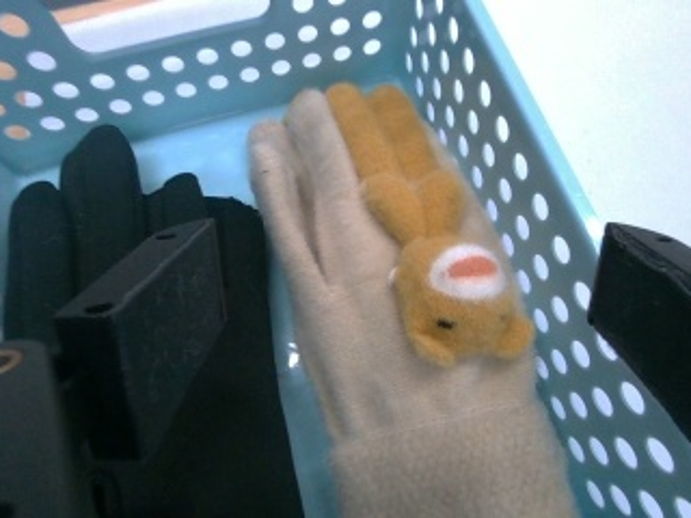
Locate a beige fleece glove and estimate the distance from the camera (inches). [353, 324], 6.2 inches
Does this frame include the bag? No
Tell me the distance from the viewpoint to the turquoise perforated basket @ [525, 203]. 6.0 inches
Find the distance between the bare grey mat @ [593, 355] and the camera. I don't see any bare grey mat in this image.
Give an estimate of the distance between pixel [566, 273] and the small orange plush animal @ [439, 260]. 1.5 inches
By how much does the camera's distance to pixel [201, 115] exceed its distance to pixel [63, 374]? 6.4 inches
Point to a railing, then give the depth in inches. No railing in view, so I can't say.
